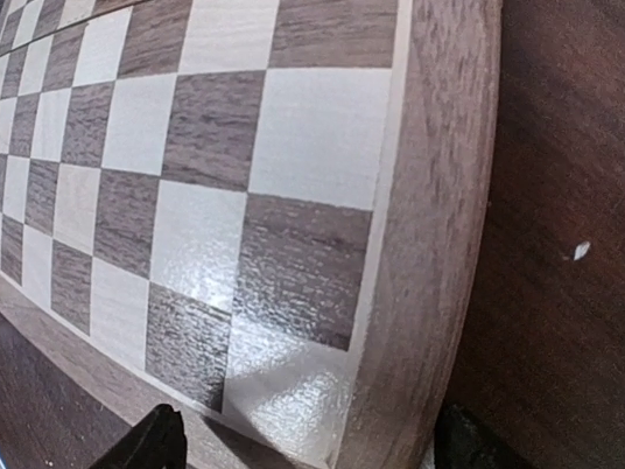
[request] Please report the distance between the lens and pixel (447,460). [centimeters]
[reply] Roughly 8.1 centimeters.
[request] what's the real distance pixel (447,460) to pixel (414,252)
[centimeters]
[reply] About 5.1 centimeters.
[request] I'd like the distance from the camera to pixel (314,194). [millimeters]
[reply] I'd say 99 millimeters.
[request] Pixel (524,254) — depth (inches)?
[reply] About 3.5 inches from the camera.
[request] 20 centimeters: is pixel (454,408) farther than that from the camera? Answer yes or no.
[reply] no
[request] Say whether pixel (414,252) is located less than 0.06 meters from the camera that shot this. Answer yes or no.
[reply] no
